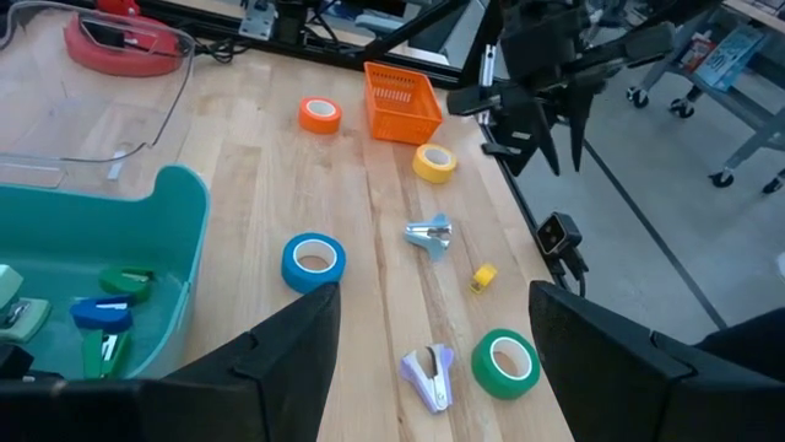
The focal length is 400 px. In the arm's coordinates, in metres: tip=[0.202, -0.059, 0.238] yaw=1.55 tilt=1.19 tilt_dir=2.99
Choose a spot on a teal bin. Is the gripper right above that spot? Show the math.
Teal bin: at (71, 233)
Spot straight below the gripper: below the picture
Error right in the picture ≈ -0.222 m
Error up in the picture ≈ 0.160 m
Picture right, in the arm's axes = (cos(yaw), sin(yaw)) = (cos(1.55), sin(1.55)) = (0.021, 1.000)
Picture up, in the arm's axes = (-sin(yaw), cos(yaw)) = (-1.000, 0.021)
Move = error right × picture right + error up × picture up = -0.222 × (0.021, 1.000) + 0.160 × (-1.000, 0.021) = (-0.165, -0.219) m
New position = tip + move = (0.202, -0.059) + (-0.165, -0.219) = (0.037, -0.278) m
Length of the move = √((-0.165)² + (-0.219)²) = 0.274 m
Lined up (within 0.02 m)? 0.274 ≥ 0.02, so no
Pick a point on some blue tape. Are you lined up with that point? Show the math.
Blue tape: at (309, 244)
Spot straight below the gripper: below the picture
Error right in the picture ≈ -0.035 m
Error up in the picture ≈ 0.211 m
Picture right, in the arm's axes = (cos(yaw), sin(yaw)) = (cos(1.55), sin(1.55)) = (0.021, 1.000)
Picture up, in the arm's axes = (-sin(yaw), cos(yaw)) = (-1.000, 0.021)
Move = error right × picture right + error up × picture up = -0.035 × (0.021, 1.000) + 0.211 × (-1.000, 0.021) = (-0.212, -0.031) m
New position = tip + move = (0.202, -0.059) + (-0.212, -0.031) = (-0.010, -0.090) m
Length of the move = √((-0.212)² + (-0.031)²) = 0.214 m
Lined up (within 0.02 m)? 0.214 ≥ 0.02, so no
